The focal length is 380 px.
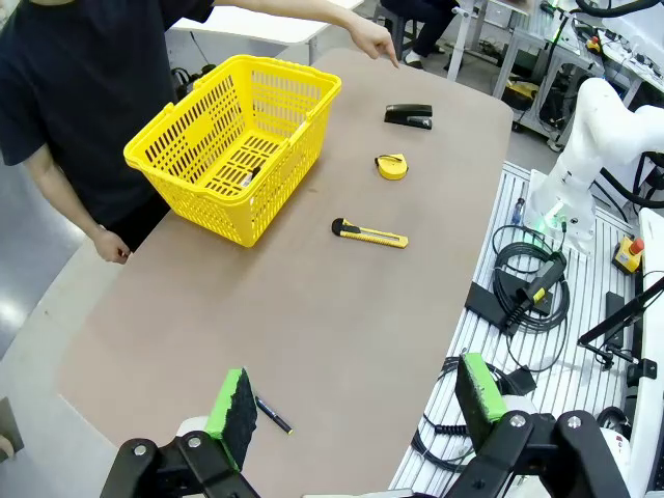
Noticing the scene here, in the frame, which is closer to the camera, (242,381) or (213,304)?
(242,381)

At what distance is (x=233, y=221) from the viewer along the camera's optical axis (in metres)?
0.578

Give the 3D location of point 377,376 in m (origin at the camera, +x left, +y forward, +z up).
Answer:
(-0.073, 0.568, -0.194)

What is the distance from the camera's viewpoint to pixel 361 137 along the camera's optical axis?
0.844 meters

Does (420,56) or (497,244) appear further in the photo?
(420,56)

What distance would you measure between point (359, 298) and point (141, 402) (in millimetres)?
409

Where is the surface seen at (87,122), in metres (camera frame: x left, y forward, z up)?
(0.486, 0.612, 0.260)

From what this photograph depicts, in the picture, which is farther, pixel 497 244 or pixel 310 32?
pixel 310 32

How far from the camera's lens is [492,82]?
2.622 metres

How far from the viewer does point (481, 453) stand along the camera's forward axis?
0.080 m

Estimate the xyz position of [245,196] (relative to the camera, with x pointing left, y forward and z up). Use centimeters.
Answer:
(11.8, 51.1, 7.8)

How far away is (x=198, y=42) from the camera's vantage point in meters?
2.235

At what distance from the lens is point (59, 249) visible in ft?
5.469

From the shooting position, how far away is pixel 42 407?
4.087 feet

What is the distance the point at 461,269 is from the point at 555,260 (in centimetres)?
32.8

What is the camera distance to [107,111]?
627mm

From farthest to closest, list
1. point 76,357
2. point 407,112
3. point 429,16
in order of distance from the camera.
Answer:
point 429,16
point 407,112
point 76,357

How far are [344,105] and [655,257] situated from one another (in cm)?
97.1

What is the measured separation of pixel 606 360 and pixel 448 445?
1.354 feet

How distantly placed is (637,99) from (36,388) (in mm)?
3581

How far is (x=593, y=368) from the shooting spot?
2.311 feet

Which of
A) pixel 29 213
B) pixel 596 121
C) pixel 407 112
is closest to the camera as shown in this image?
pixel 596 121

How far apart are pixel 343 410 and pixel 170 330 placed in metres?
0.316
